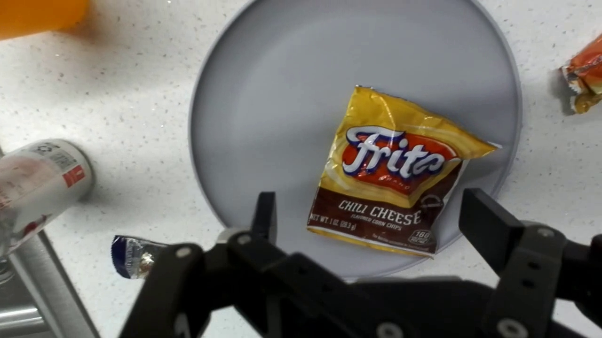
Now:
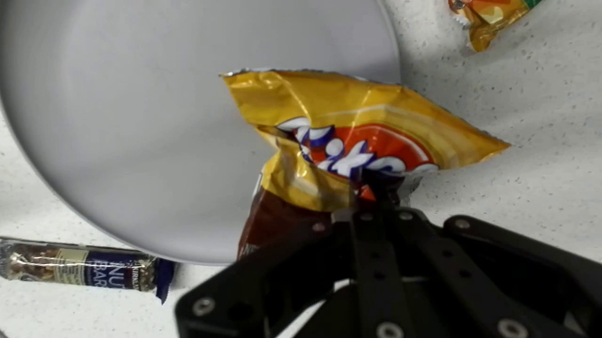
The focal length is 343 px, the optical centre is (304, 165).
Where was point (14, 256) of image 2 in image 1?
[146, 256]
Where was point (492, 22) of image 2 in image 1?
[598, 93]
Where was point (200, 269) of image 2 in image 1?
hidden
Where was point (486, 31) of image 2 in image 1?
[589, 98]
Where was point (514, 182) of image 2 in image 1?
[588, 224]
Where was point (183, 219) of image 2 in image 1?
[302, 233]
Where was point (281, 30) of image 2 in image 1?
[425, 82]
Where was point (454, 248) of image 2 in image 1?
on the gripper
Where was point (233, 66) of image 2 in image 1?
hidden
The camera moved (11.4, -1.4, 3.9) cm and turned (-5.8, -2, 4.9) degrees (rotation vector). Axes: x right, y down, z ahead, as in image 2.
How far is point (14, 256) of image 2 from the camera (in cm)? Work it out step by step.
In image 1: (146, 256)
Lens distortion: small
Corrected for the turn = (146, 256) rotated by (5.8, 2, -4.9) degrees = (170, 231)
Shift in x = 170 - 14 = 156 px
Pixels from centre = 170 - 304 = -134 px
Depth = (focal length · move right - pixels from centre · move ahead) / shift = (343 · 11.4 - (-134) · 3.9) / 156 = (3910.2 - (-522.6)) / 156 = 4432.8 / 156 = 28.4 cm
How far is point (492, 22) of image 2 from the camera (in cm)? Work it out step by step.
In image 1: (598, 93)
Lens distortion: small
Corrected for the turn = (598, 93) rotated by (5.8, 2, -4.9) degrees = (620, 26)
Shift in x = 620 - 492 = 128 px
Pixels from centre = 620 - 304 = 316 px
Depth = (focal length · move right - pixels from centre · move ahead) / shift = (343 · 11.4 - 316 · 3.9) / 128 = (3910.2 - 1232.4) / 128 = 2677.8 / 128 = 20.9 cm
